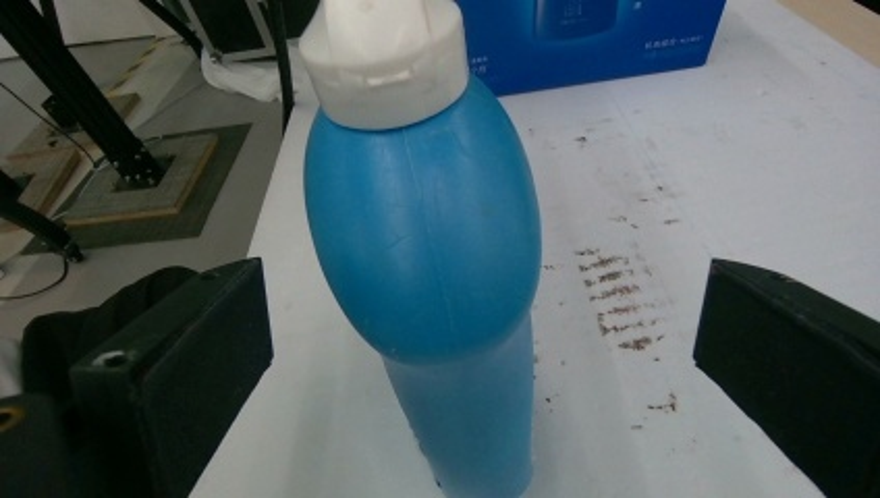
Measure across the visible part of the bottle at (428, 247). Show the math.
True size ≈ 4.7 cm
Edges: (315, 251), (539, 245)
Size in pixels = √((539 - 315)² + (251 - 245)²) = 224 px
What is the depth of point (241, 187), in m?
1.474
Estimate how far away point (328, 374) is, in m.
0.249
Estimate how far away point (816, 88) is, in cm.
35.5
